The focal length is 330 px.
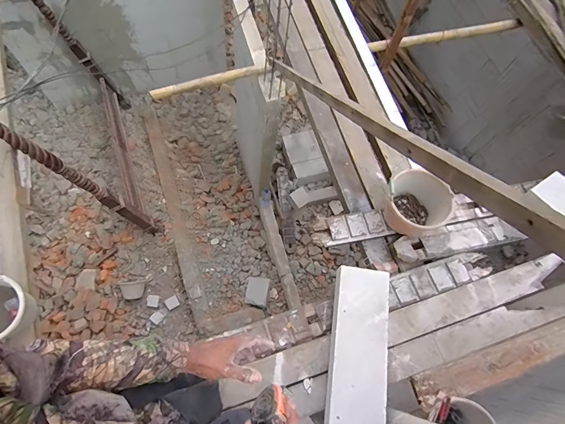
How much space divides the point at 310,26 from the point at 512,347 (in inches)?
79.53

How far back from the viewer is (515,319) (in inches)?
59.11

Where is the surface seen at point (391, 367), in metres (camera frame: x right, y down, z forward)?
(0.446, 0.642, 1.404)

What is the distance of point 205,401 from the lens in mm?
923

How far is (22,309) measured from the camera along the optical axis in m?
1.347

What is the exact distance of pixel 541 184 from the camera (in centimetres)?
170.5

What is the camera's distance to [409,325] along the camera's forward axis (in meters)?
1.459

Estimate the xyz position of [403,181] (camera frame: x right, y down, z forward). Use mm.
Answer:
(565, -144, 1600)

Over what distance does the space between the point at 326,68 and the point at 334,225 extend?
1.097m

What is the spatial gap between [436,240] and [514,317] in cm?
44.6

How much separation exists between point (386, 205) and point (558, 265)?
80.5 cm

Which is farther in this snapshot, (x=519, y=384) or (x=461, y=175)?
(x=519, y=384)

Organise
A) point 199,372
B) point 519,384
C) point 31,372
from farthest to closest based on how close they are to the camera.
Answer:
point 519,384
point 199,372
point 31,372

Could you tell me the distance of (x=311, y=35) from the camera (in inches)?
84.26

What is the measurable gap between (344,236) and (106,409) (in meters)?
1.279

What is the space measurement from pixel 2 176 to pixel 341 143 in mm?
1817

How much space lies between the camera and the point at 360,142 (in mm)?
1832

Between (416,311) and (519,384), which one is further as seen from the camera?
(519,384)

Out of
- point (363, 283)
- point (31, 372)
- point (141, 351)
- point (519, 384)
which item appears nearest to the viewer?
point (31, 372)

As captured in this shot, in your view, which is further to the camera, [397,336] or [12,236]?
[12,236]

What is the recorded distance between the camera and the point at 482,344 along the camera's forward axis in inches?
56.73

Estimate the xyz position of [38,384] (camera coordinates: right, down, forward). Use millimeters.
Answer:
(-266, 187, 350)

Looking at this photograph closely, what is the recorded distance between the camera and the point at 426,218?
158.6 centimetres
